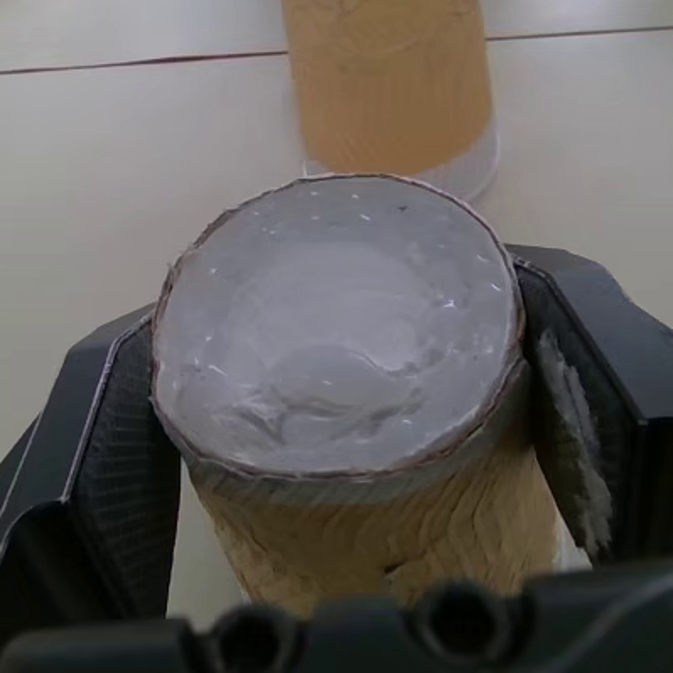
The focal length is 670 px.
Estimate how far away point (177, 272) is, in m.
0.093
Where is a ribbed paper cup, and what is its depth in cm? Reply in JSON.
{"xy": [343, 376], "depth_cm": 7.7}
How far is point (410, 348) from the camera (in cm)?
7.8
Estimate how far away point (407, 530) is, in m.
0.074
